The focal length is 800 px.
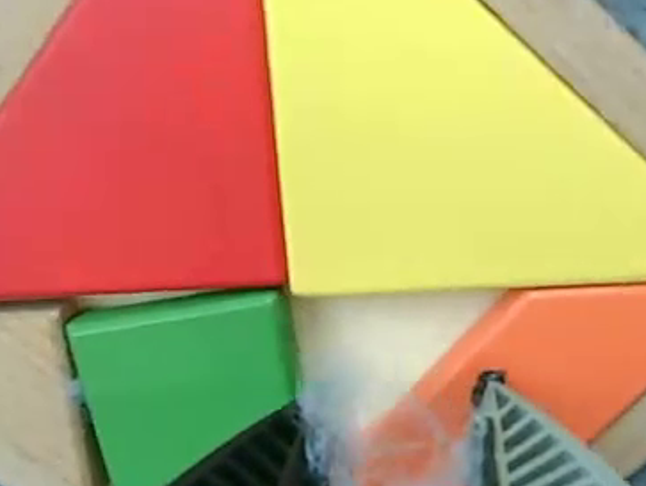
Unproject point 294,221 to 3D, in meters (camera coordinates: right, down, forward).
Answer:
(-0.004, -0.003, 0.117)

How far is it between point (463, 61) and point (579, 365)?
0.156ft

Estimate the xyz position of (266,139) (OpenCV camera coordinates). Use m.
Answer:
(-0.008, -0.014, 0.115)

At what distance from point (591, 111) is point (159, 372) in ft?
0.246

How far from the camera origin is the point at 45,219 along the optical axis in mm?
122

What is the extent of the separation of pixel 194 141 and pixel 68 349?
41 millimetres

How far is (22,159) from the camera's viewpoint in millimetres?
120

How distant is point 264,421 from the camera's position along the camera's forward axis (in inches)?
4.64

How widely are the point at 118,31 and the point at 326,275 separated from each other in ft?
0.144

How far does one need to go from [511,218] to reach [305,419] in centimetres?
4.3

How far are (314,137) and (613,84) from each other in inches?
1.62

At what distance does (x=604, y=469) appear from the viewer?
0.323 feet

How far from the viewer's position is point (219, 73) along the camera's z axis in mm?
113

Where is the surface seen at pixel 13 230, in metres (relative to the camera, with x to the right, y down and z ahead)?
(-0.046, -0.002, 0.123)

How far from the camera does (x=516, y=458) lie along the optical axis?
0.339 ft

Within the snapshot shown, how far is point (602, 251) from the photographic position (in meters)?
0.113

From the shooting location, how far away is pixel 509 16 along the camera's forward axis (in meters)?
0.107

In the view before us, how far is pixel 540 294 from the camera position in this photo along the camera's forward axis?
116mm
